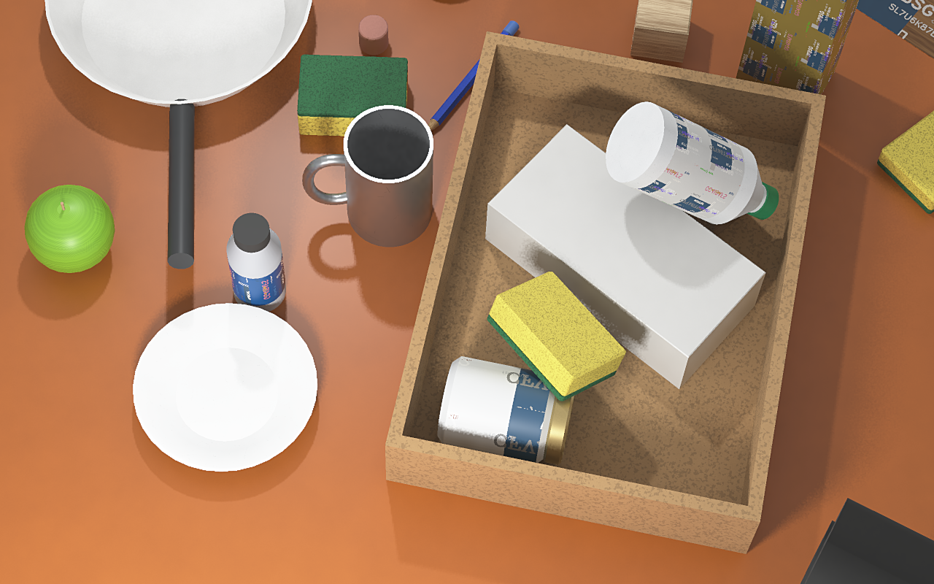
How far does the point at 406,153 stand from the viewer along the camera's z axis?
1.794 meters

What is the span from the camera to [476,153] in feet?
6.008

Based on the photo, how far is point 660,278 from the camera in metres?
1.720

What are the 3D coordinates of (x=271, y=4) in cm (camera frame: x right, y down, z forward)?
(-18.0, -26.5, 190.8)

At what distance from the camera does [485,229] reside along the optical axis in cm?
181.0

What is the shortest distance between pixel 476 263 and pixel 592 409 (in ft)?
0.547

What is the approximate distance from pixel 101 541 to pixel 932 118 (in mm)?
812

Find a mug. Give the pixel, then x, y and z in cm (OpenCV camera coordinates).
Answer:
(382,156), at (-7.3, -11.8, 180.4)

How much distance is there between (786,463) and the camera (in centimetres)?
172.2

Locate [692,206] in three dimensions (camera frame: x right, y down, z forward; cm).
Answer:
(18.6, -7.0, 171.5)

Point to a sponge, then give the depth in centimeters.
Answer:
[556, 336], 166.2 centimeters

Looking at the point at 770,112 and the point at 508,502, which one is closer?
the point at 508,502

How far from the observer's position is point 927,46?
3044 mm

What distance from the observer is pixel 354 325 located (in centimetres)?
176.9

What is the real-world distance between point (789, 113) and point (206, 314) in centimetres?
53.5

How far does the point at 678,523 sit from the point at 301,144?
0.485m

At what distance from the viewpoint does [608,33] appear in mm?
1908

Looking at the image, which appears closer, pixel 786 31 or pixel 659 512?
pixel 659 512
